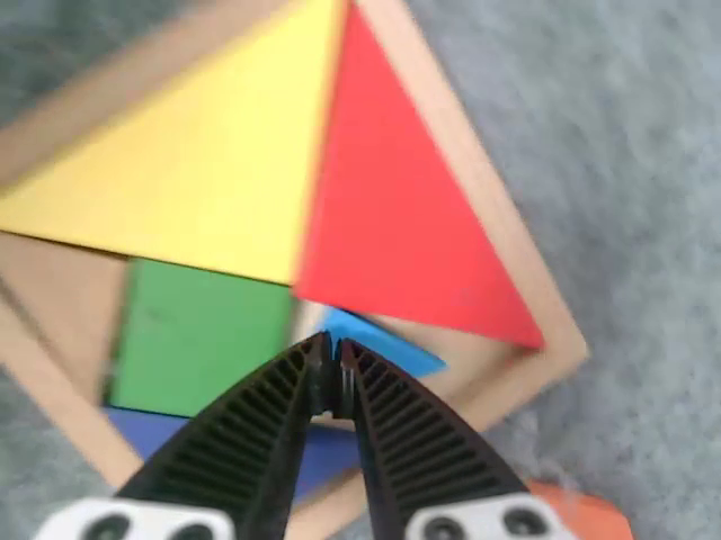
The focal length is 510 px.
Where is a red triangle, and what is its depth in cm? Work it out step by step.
Location: (394, 236)
Edges: (303, 254), (452, 173)
Apparent size = √((452 − 303)² + (254 − 173)²) = 170 px
True size ≈ 4.2 cm
Depth = focal length × true size ÷ apparent size = 510 × 4.2 ÷ 170 = 12.6 cm
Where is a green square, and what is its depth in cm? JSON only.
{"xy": [197, 339], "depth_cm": 12.0}
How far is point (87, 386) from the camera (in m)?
0.12
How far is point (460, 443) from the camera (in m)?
0.09
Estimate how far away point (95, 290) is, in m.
0.12
